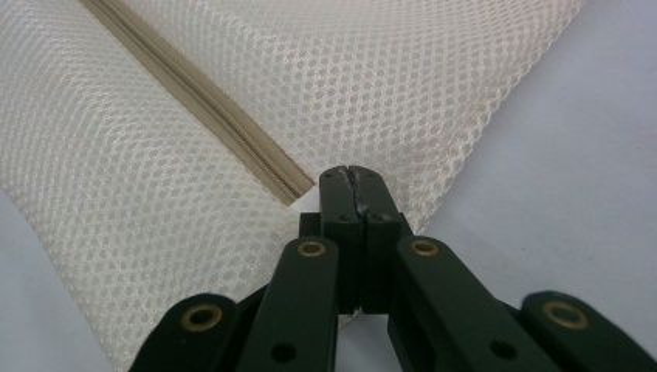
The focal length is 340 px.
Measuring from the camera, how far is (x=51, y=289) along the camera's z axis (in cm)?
11.7

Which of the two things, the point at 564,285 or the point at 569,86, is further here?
the point at 569,86

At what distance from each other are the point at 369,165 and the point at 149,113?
7.9 cm

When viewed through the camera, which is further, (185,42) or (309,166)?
(185,42)

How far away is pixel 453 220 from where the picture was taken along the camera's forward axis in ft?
0.335

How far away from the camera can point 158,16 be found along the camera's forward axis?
15.8cm

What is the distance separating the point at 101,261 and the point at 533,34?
0.154 m

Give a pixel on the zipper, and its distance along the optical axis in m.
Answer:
[192,101], 0.128 m

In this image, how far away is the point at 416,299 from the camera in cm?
6.0

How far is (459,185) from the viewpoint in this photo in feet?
0.352

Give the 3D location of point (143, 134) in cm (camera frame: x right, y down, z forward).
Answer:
(-6.0, -1.7, 10.9)

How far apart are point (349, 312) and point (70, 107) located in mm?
121

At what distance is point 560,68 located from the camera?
131 mm

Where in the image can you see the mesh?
(388,79)

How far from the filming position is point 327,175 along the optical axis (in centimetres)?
9.3

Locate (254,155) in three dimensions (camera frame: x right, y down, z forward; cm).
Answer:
(-2.4, -1.0, 11.0)

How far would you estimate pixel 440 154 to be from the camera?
0.097m

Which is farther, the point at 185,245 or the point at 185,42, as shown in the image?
the point at 185,42

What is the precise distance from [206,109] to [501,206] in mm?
109
